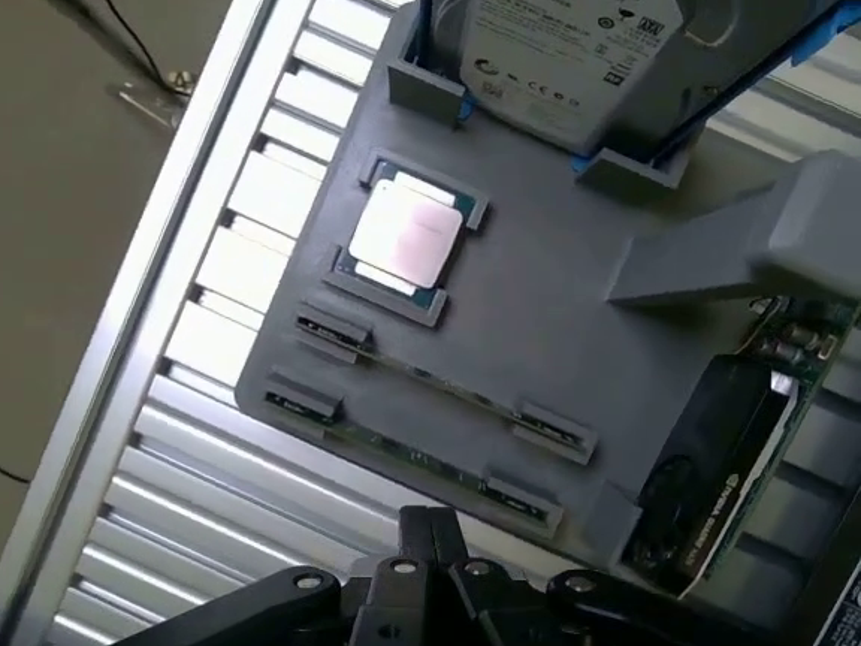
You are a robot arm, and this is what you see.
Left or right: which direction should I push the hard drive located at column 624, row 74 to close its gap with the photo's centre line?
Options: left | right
left
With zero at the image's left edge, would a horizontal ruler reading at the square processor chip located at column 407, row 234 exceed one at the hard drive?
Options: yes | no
no
